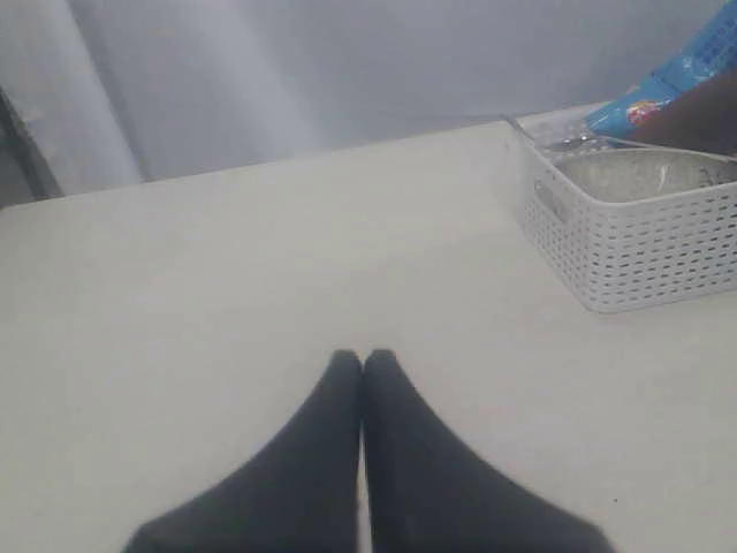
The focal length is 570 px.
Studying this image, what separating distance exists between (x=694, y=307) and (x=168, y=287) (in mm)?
421

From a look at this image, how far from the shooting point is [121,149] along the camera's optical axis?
2.394ft

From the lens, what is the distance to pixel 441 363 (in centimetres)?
38.8

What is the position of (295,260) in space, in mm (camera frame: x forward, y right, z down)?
(517, -65, 9)

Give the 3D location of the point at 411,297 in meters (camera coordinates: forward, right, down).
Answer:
(0.452, 0.036, 0.037)

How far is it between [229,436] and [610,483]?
22.4 cm

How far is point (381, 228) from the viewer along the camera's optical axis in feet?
1.786

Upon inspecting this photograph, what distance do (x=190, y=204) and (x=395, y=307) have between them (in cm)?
31.0

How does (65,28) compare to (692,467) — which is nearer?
(692,467)

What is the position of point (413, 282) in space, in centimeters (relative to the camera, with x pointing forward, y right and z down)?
(46.7, 3.9, 2.6)

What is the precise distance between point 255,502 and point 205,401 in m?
0.350

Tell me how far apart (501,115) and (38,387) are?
694 mm

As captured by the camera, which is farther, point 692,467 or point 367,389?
point 692,467

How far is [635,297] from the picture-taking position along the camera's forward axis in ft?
1.310

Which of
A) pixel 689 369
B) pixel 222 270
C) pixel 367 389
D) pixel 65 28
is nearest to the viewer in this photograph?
pixel 367 389

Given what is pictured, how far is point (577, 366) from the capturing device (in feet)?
1.216

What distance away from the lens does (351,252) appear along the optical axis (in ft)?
1.692

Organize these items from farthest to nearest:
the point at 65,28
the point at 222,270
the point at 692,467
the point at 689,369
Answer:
the point at 65,28 > the point at 222,270 > the point at 689,369 > the point at 692,467

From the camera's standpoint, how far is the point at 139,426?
37.8cm

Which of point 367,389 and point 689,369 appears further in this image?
point 689,369

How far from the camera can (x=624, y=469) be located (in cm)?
30.8

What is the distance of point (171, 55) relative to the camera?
689mm

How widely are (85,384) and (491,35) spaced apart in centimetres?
65.5
